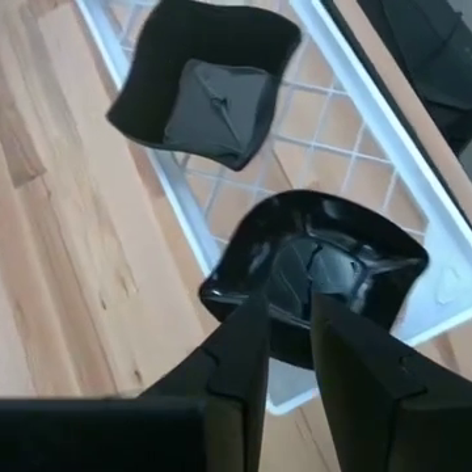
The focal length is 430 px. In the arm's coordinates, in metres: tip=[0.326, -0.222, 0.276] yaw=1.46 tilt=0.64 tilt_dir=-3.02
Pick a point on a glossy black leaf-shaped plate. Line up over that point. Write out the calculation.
Glossy black leaf-shaped plate: at (354, 262)
Going straight down, the gripper lands at: (314, 341)
Gap right in the picture ≈ 0.025 m
Gap up in the picture ≈ 0.034 m
Picture right, in the arm's axes = (cos(yaw), sin(yaw)) = (cos(1.46), sin(1.46)) = (0.111, 0.994)
Picture up, in the arm's axes = (-sin(yaw), cos(yaw)) = (-0.994, 0.111)
Move = gap right * picture right + gap up * picture up = 0.025 * (0.111, 0.994) + 0.034 * (-0.994, 0.111) = (-0.031, 0.029) m
Target = tip + move = (0.326, -0.222) + (-0.031, 0.029) = (0.295, -0.193) m
Distance to move = sqrt((-0.031)^2 + 0.029^2) = 0.042 m
Already lined up (within 0.02 m)? 0.042 >= 0.02, so no
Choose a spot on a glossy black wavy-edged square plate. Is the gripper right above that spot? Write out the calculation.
Glossy black wavy-edged square plate: at (203, 89)
Going straight down, the gripper lands at: (314, 341)
Gap right in the picture ≈ -0.060 m
Gap up in the picture ≈ 0.146 m
Picture right, in the arm's axes = (cos(yaw), sin(yaw)) = (cos(1.46), sin(1.46)) = (0.111, 0.994)
Picture up, in the arm's axes = (-sin(yaw), cos(yaw)) = (-0.994, 0.111)
Move = gap right * picture right + gap up * picture up = -0.060 * (0.111, 0.994) + 0.146 * (-0.994, 0.111) = (-0.152, -0.043) m
Target = tip + move = (0.326, -0.222) + (-0.152, -0.043) = (0.174, -0.265) m
Distance to move = sqrt((-0.152)^2 + (-0.043)^2) = 0.158 m
Lined up (within 0.02 m)? 0.158 >= 0.02, so no
